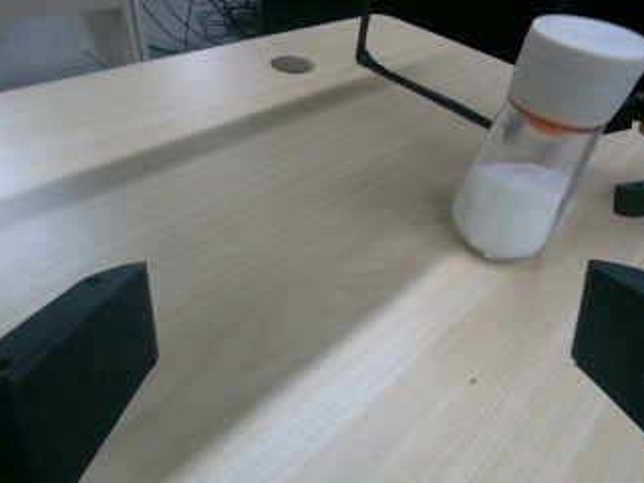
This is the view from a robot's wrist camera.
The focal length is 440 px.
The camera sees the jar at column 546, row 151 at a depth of 247 millimetres.
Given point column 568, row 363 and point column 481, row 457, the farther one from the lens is point column 568, row 363.
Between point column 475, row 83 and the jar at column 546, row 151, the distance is 342 millimetres.
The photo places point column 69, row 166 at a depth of 333 millimetres.
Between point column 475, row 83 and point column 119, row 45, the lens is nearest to point column 475, row 83.
